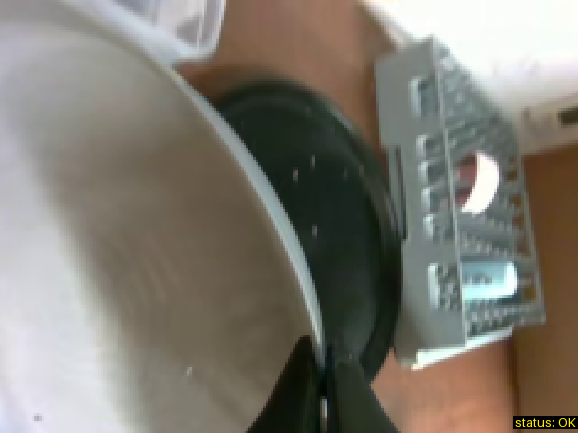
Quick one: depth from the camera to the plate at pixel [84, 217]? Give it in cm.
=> Close to 13.8 cm.
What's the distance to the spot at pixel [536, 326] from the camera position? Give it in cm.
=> Estimated at 89.7 cm.
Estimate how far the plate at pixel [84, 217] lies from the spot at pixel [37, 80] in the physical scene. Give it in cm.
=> Estimated: 4.4 cm.
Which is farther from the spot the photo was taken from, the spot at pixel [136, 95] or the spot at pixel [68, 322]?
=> The spot at pixel [68, 322] is the farther one.
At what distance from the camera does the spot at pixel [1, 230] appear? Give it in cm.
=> It's roughly 13.8 cm from the lens.
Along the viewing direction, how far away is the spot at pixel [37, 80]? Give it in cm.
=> Estimated at 12.1 cm.
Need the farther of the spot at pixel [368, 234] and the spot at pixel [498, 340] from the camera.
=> My answer is the spot at pixel [498, 340].
